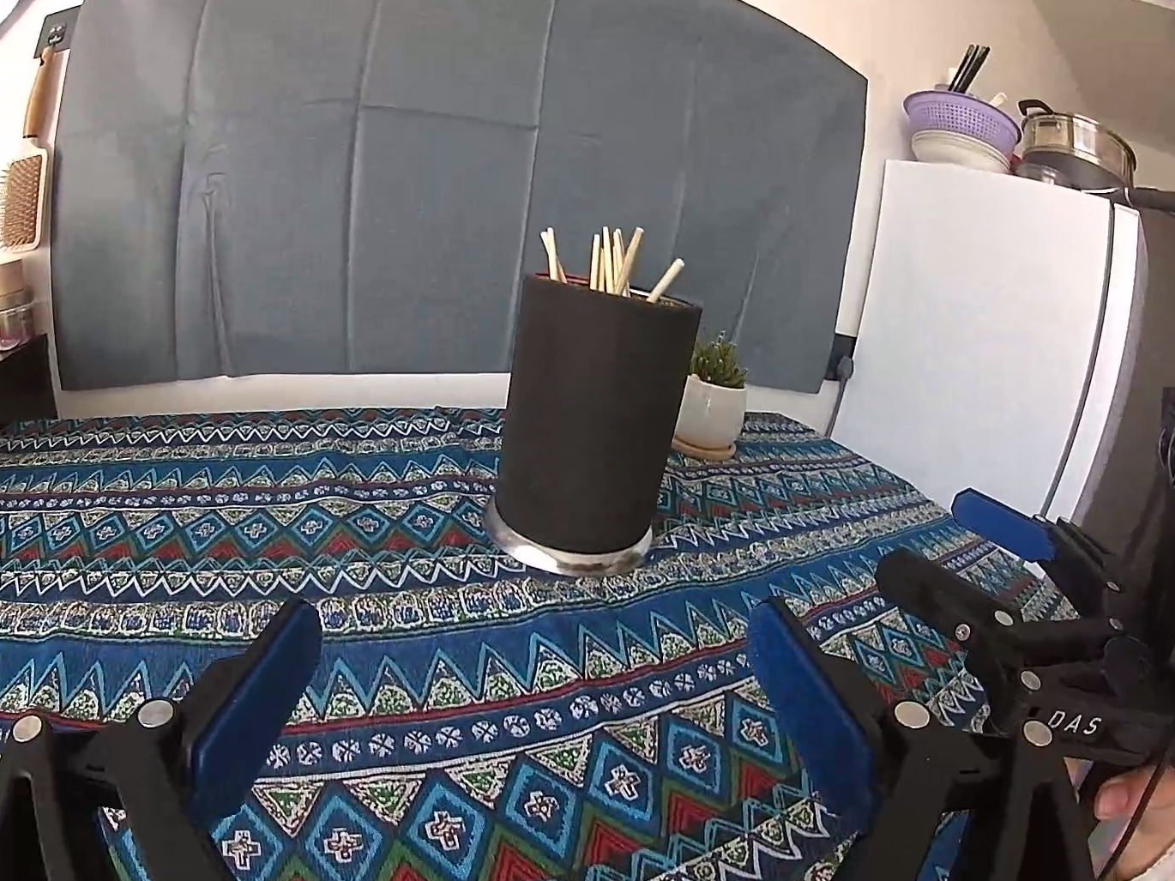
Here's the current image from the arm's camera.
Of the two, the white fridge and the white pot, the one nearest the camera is the white pot.
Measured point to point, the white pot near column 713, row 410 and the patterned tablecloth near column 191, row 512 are 457 mm apart.
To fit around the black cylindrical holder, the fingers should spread 100 mm.
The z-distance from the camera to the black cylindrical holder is 283 mm.
